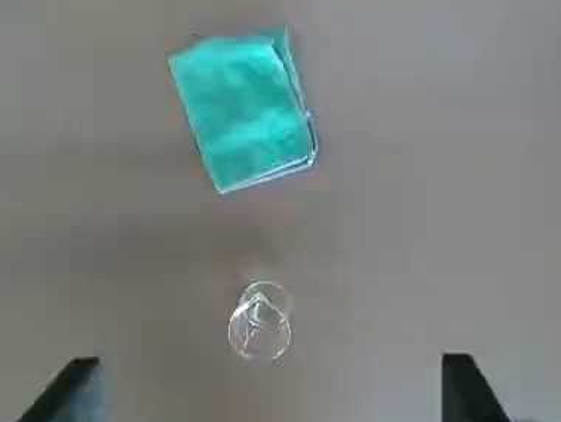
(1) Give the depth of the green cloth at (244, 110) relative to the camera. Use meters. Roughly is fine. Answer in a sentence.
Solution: The green cloth at (244, 110) is at a depth of 0.57 meters.
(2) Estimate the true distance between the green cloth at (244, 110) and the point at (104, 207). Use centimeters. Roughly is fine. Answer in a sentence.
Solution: The point at (104, 207) lies at a distance from the green cloth at (244, 110) of about 18 centimeters.
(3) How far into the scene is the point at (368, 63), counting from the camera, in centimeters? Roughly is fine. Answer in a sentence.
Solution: The range from the camera to the point at (368, 63) is 56 centimeters.
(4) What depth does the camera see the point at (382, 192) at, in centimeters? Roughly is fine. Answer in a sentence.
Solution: Looking through the camera, the point at (382, 192) is about 59 centimeters away.
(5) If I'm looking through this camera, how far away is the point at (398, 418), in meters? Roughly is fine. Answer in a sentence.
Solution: In this image, the depth of the point at (398, 418) is roughly 0.65 meters.
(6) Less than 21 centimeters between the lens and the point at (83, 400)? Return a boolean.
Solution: true
